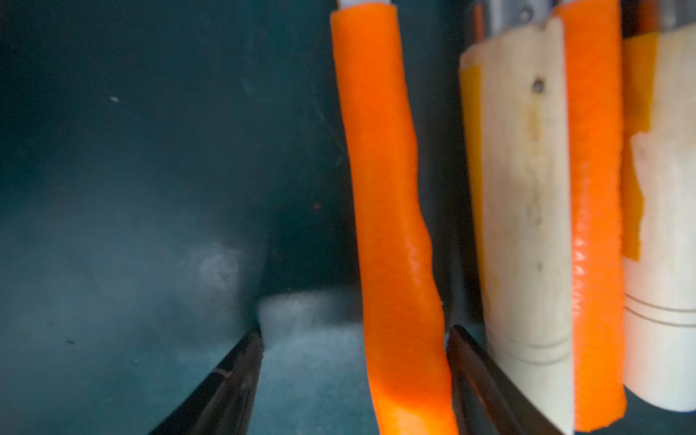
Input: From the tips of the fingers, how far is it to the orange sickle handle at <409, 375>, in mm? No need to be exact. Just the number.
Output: 29
